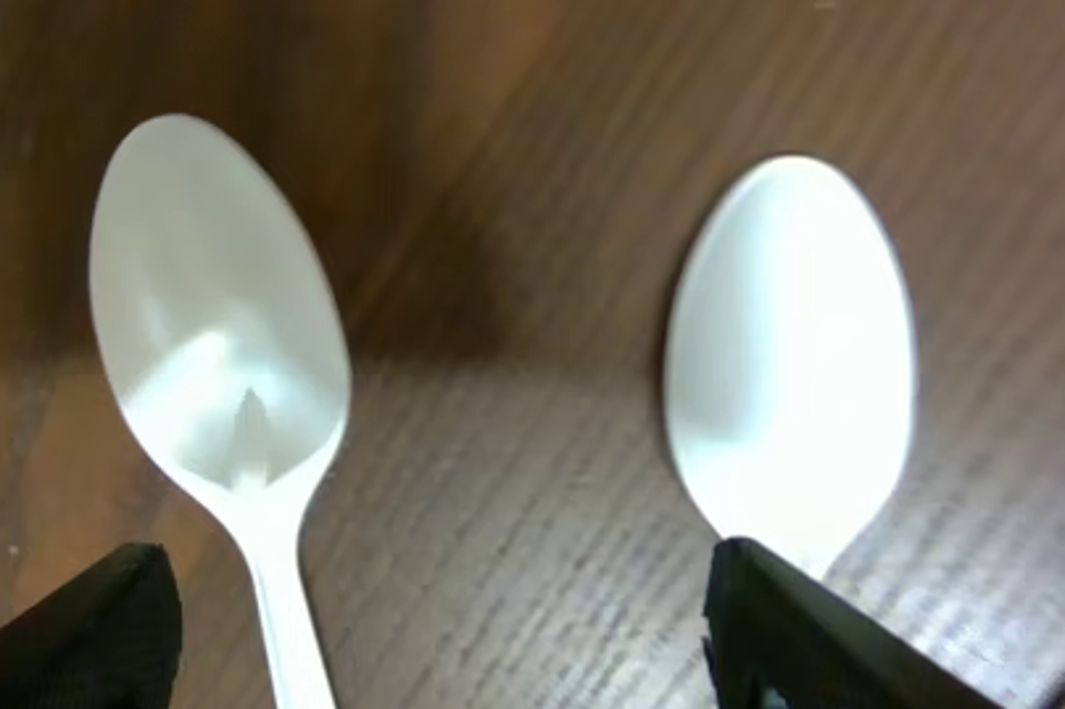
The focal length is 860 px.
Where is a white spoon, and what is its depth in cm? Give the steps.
Pixel: (789, 351)
Endpoints: (665, 367), (913, 367)
Size in pixels = 913 − 665 = 248 px
True size ≈ 3.9 cm
Depth = focal length × true size / size in pixels = 860 × 3.9 / 248 = 13.5 cm
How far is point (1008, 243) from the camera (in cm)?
13.1
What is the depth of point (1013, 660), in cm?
13.9
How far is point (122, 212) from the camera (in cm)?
12.5
